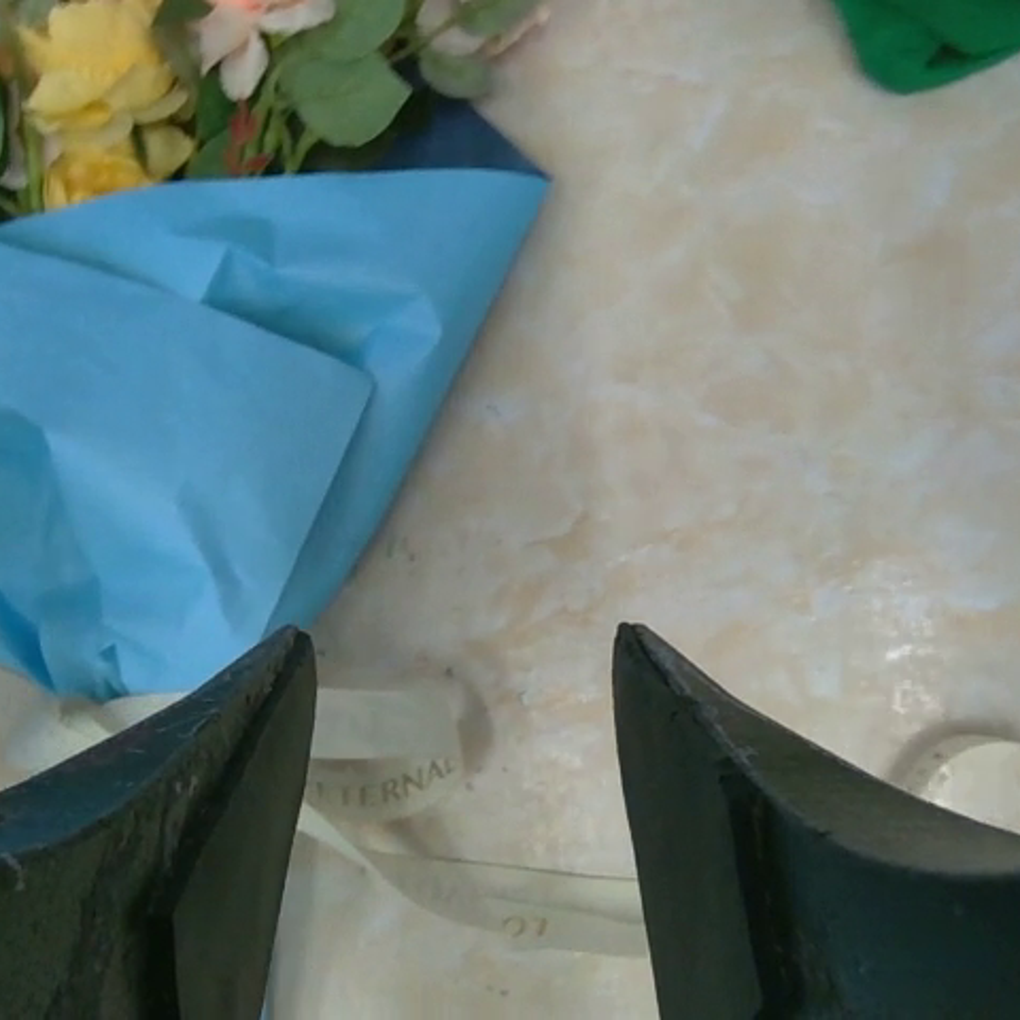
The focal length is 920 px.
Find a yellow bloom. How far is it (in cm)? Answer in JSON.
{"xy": [107, 90], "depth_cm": 30.9}
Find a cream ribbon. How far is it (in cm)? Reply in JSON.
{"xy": [383, 776], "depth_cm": 32.2}
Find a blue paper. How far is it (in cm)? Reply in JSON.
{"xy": [132, 381], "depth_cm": 29.1}
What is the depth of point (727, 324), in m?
0.33
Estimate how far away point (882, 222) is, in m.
0.32
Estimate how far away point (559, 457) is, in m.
0.34
